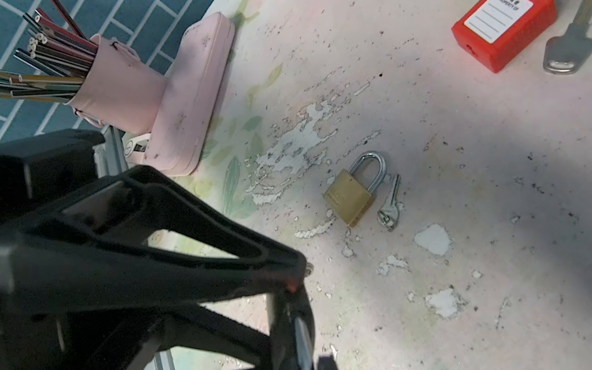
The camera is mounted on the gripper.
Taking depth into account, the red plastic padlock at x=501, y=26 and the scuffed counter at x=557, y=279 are 14 centimetres apart.
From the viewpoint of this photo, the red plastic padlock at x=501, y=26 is 22 centimetres away.
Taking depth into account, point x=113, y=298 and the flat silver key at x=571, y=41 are 26 centimetres apart.
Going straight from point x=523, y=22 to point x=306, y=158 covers 18 centimetres.
